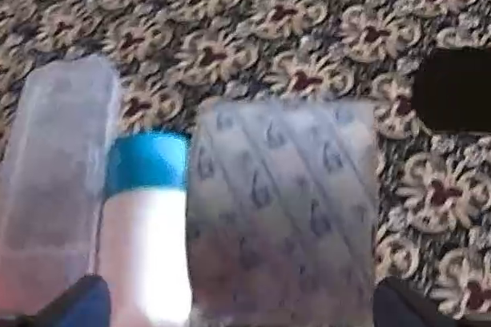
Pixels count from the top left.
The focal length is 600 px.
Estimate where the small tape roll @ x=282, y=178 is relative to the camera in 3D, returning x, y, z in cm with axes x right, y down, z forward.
0.9, 1.1, 17.9
